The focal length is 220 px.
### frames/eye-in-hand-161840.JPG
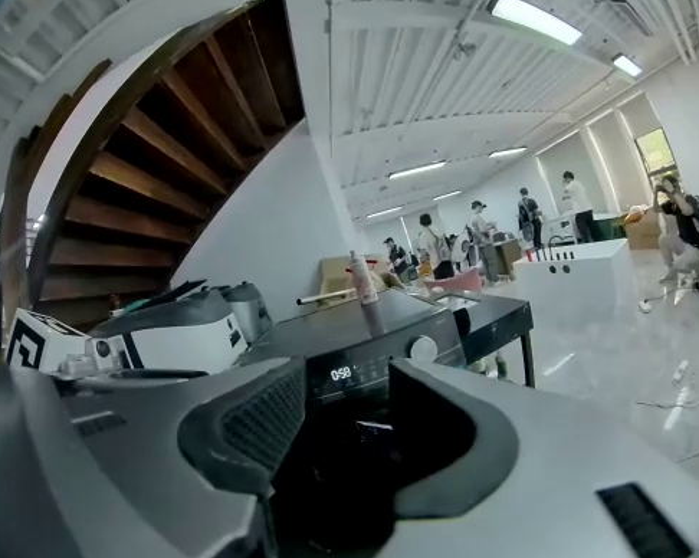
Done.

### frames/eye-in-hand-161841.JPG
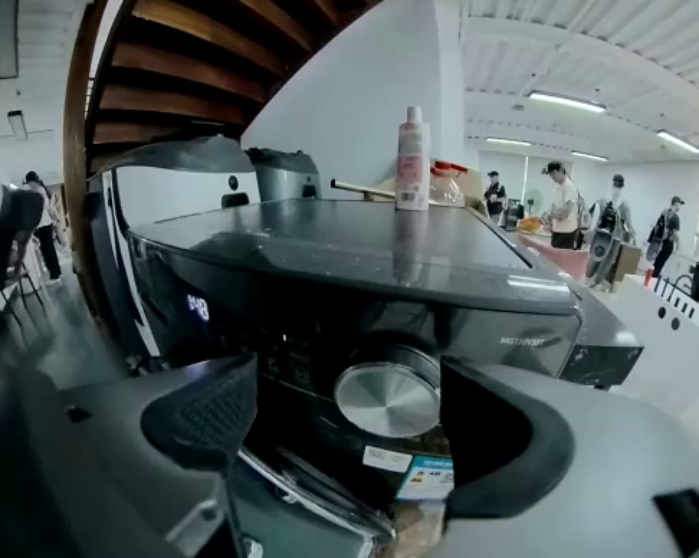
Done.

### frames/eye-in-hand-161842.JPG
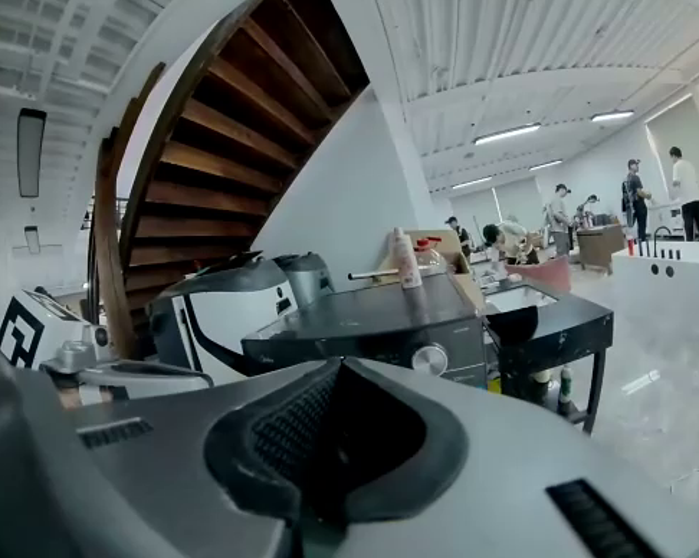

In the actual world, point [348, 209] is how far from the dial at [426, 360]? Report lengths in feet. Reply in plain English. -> Roughly 5 feet.
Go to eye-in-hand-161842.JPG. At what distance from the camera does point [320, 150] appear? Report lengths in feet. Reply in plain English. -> It's roughly 6 feet from the lens.
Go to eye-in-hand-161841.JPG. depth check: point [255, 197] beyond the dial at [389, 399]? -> yep
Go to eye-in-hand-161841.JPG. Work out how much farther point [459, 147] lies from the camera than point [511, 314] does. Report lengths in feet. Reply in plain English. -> 5 feet behind.
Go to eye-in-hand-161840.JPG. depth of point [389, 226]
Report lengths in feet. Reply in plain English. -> Maybe 17 feet.
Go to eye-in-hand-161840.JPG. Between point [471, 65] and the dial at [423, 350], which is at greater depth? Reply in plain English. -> Farther: point [471, 65]
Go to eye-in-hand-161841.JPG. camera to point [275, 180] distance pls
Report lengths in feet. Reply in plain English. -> Point [275, 180] sits about 3 feet away.
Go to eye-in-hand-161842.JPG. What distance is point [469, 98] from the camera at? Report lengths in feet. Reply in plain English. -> Its depth is about 6 feet.
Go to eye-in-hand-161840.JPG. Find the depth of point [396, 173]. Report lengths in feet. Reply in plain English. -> 12 feet or so.
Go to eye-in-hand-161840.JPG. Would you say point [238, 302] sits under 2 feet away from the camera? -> nope
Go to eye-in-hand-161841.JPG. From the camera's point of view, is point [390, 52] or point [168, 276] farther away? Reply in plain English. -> Point [390, 52] is more distant.
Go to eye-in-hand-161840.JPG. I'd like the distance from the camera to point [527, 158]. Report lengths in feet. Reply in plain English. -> Its depth is about 12 feet.
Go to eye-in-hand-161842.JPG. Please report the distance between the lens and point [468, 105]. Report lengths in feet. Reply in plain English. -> About 7 feet.
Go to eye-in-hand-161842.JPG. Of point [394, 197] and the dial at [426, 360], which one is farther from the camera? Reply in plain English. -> Point [394, 197] is more distant.
